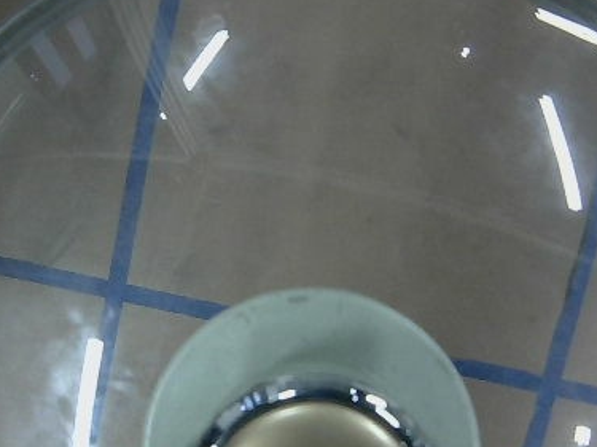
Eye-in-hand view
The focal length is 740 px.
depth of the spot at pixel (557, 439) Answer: I'd say 40.4 centimeters.
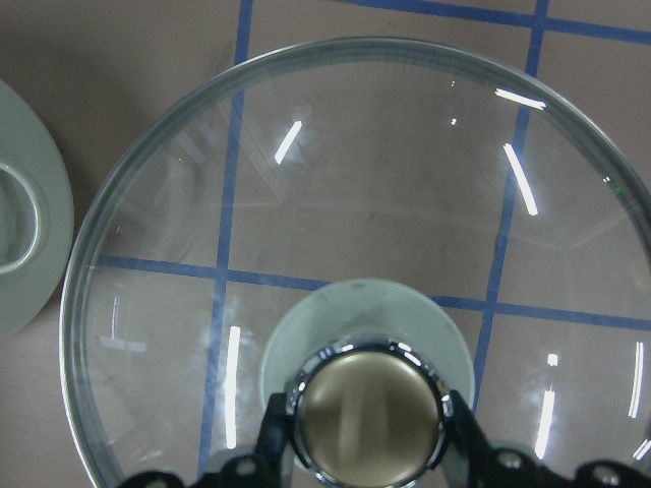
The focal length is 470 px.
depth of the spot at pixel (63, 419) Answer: I'd say 43.2 centimeters.
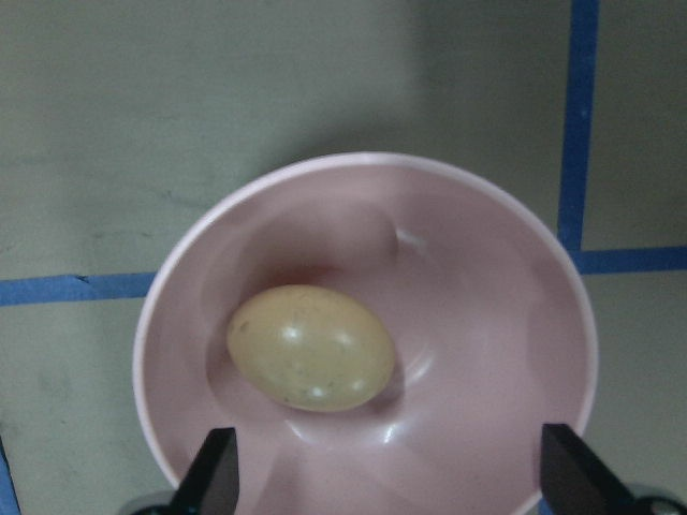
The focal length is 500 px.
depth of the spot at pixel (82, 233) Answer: I'd say 18.8 centimeters.
